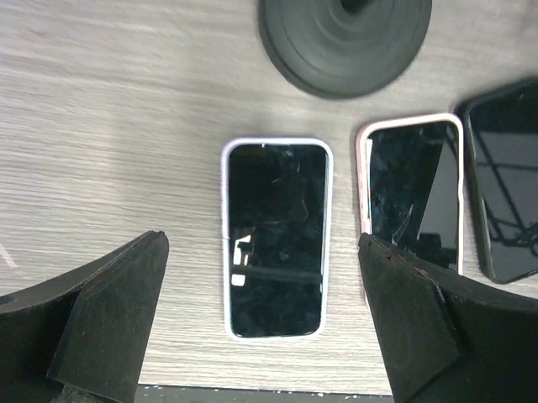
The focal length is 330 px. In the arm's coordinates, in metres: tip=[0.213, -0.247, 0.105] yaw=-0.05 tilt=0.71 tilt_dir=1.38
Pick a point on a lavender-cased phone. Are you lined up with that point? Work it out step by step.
Lavender-cased phone: at (277, 238)
Spot straight below the gripper: (249, 209)
Offset right in the picture ≈ 0.020 m
Offset up in the picture ≈ -0.021 m
Picture right, in the arm's axes = (cos(yaw), sin(yaw)) = (cos(-0.05), sin(-0.05)) = (0.999, -0.050)
Picture up, in the arm's axes = (-sin(yaw), cos(yaw)) = (0.050, 0.999)
Move = offset right · picture right + offset up · picture up = 0.020 · (0.999, -0.050) + (-0.021) · (0.050, 0.999) = (0.019, -0.022) m
Target = tip + move = (0.213, -0.247) + (0.019, -0.022) = (0.232, -0.269) m
Length of the move = √(0.019² + (-0.022)²) = 0.029 m
Lined up (within 0.02 m)? 0.029 ≥ 0.02, so no
